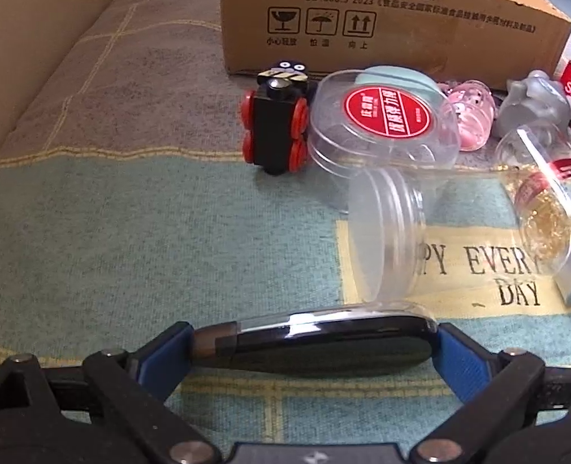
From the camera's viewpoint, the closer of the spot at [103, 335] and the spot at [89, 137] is the spot at [103, 335].
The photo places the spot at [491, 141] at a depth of 24.9 cm.
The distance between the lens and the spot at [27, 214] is 19.9 cm.
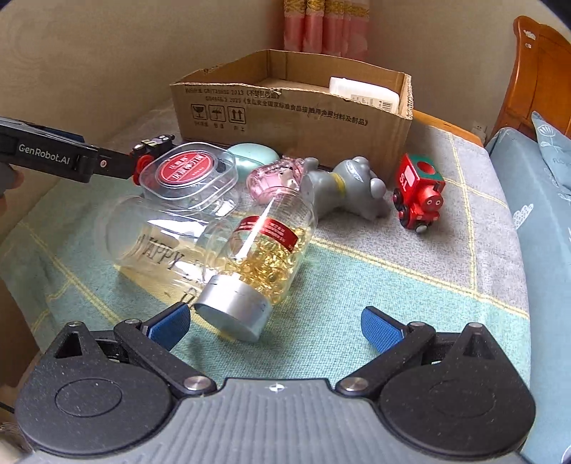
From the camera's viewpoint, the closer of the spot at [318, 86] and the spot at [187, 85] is the spot at [187, 85].
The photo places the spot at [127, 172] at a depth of 17.7 cm.
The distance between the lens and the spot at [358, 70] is 35.8 cm.
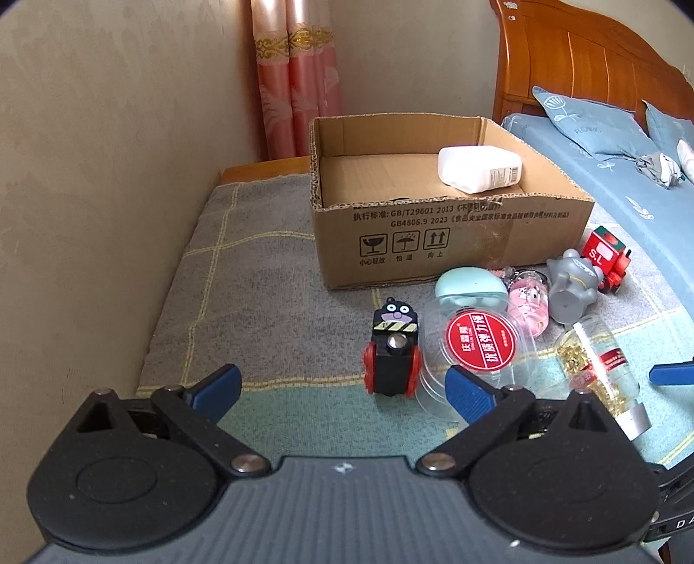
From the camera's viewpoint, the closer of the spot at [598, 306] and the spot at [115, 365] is the spot at [115, 365].
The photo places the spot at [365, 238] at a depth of 22.7 cm.
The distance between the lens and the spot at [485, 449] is 6.1 cm.
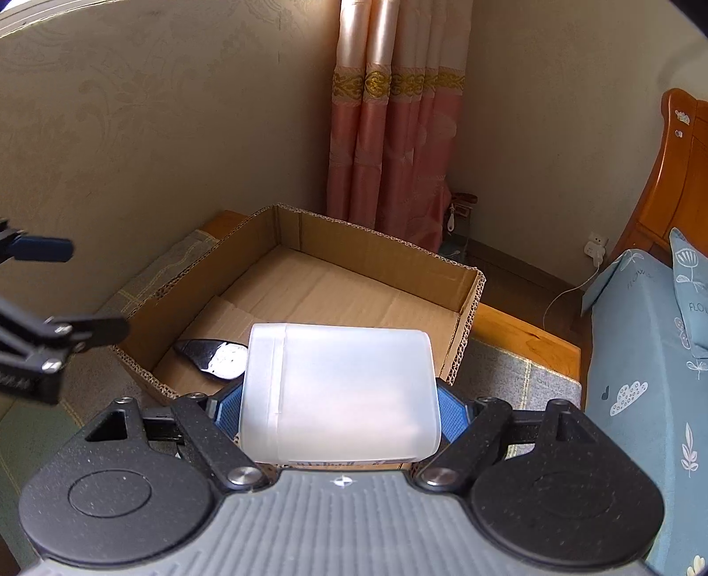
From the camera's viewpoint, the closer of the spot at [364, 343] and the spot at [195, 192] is the spot at [364, 343].
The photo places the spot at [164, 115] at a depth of 32.3 cm.
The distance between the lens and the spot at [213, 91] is 36.9 cm.
